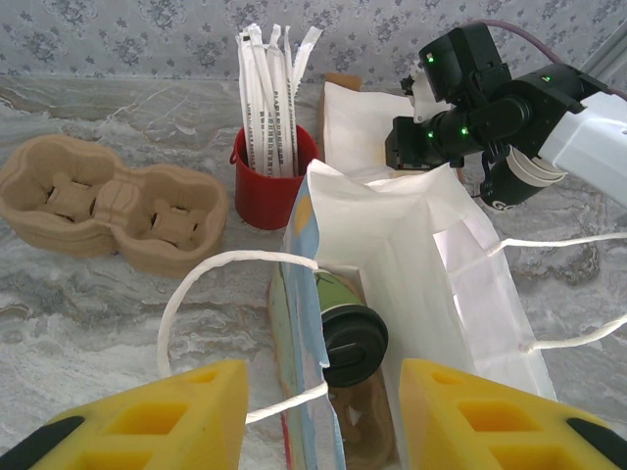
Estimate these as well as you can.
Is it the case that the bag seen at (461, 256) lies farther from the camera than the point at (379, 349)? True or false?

False

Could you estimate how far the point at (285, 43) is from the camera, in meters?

0.399 meters

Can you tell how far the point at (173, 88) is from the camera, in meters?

0.609 meters

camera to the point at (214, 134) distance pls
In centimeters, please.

58.3 centimeters

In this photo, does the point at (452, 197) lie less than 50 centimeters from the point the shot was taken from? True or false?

True

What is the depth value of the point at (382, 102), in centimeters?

63.4 centimeters

